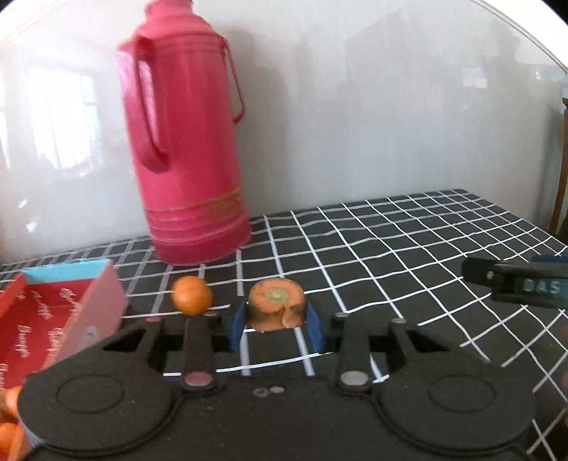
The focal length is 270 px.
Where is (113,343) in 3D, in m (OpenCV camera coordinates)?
(-0.056, 0.035, 0.073)

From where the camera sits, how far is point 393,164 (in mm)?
464

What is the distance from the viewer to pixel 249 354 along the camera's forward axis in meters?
0.190

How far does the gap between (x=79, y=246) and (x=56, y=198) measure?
0.366 ft

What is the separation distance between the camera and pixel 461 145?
0.468m

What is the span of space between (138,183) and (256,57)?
27.2 cm

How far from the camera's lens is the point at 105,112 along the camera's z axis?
13.65 inches

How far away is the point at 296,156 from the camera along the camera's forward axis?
0.434m

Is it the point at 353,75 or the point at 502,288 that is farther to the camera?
the point at 353,75

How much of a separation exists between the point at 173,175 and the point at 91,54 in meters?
0.338

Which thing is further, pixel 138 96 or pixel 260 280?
pixel 260 280

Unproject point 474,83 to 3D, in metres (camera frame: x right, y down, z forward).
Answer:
(0.464, -0.372, 0.409)

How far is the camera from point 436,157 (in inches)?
18.54

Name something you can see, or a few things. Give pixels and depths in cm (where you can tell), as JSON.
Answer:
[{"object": "box", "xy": [53, 311]}, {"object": "orange fruit chunk", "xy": [276, 303], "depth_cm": 13.6}, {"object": "flask", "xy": [187, 142], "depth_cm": 26.6}, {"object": "whole fruit", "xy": [191, 295], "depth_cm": 22.0}]

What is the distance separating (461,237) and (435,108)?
304 mm

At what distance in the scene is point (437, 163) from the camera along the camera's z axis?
18.76 inches

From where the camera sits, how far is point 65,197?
0.388 metres

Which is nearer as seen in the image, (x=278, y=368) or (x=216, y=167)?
(x=278, y=368)
